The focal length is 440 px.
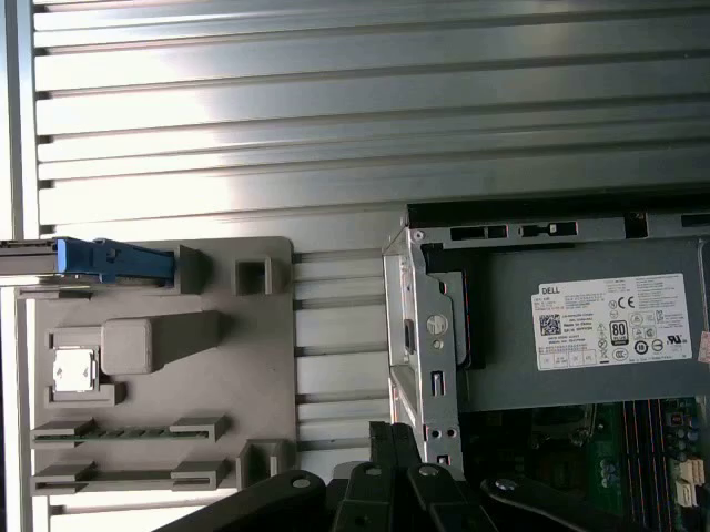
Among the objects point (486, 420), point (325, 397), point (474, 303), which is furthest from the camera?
point (325, 397)

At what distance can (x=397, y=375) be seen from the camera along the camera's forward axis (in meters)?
0.322

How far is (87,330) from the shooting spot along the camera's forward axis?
357mm

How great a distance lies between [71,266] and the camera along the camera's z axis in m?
0.212

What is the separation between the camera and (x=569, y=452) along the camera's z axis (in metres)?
0.350

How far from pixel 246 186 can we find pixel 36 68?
0.710 ft

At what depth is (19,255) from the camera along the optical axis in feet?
0.725

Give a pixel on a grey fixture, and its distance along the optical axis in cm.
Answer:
(155, 365), 23.4 cm

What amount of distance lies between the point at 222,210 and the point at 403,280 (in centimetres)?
16.6

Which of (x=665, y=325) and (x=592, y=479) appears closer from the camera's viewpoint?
(x=665, y=325)

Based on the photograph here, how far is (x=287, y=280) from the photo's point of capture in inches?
14.55

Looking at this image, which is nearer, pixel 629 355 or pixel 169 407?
pixel 629 355

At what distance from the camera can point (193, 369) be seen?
0.365 m

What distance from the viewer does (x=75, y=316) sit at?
36.6cm

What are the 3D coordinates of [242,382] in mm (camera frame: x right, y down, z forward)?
(-94, 93, 365)

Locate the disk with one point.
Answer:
(105, 261)

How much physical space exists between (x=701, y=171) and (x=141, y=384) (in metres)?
0.512

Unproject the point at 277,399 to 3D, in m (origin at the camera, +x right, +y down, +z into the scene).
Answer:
(-0.064, 0.107, 0.365)

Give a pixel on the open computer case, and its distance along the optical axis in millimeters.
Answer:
(427,334), 201 millimeters

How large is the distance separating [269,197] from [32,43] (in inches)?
9.95
